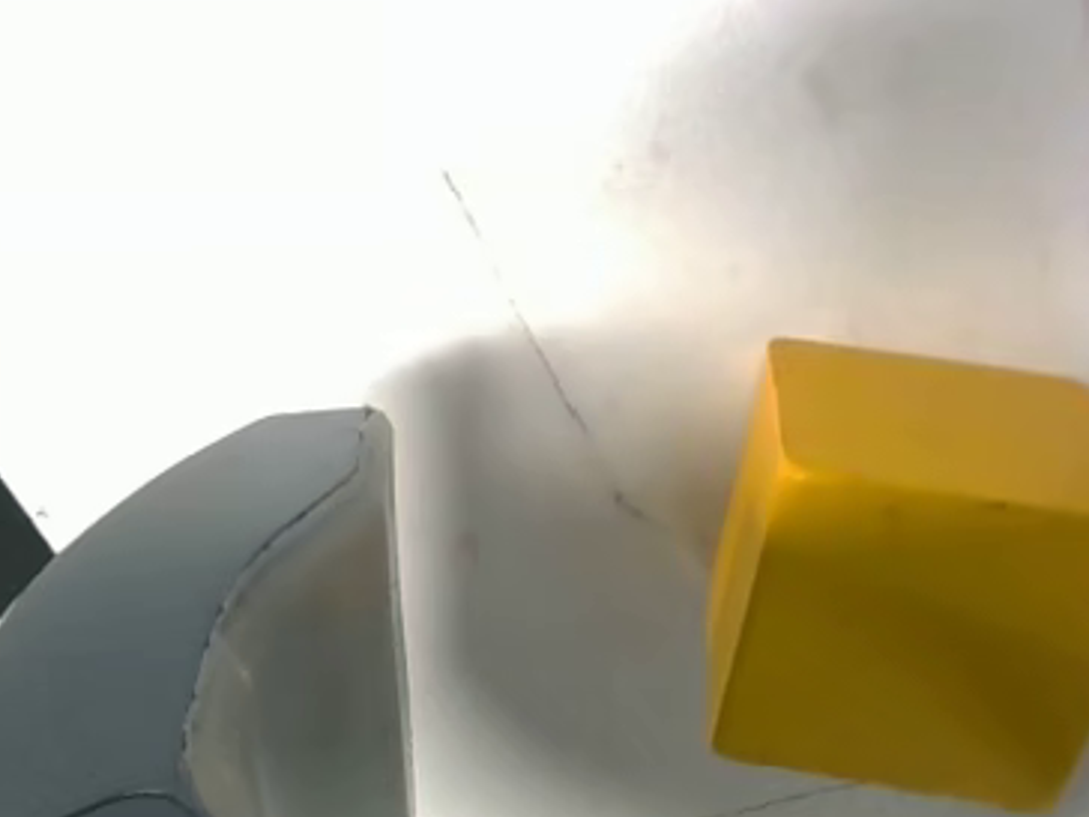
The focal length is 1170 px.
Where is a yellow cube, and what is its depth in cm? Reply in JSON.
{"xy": [937, 570], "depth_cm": 12.4}
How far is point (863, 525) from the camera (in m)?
0.12
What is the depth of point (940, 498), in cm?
12.0
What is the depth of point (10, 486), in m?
0.20
